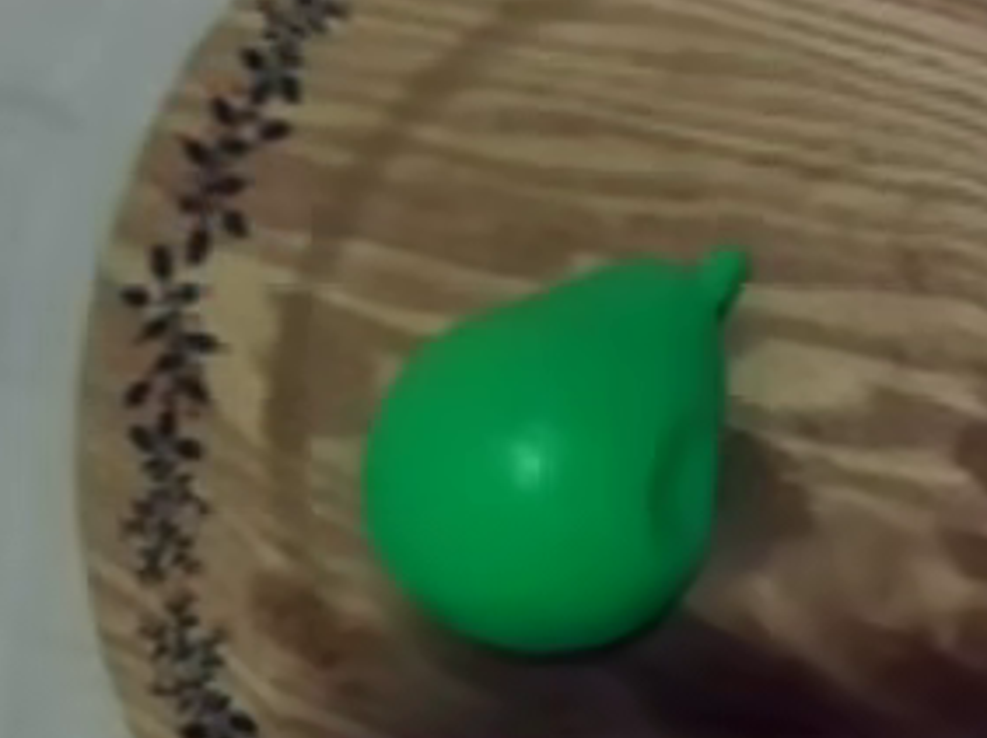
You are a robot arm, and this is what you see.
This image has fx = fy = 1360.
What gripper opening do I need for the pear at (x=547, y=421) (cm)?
approximately 7.0 cm
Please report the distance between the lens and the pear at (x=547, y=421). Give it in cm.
approximately 25.7 cm
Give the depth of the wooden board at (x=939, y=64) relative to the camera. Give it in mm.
approximately 277 mm
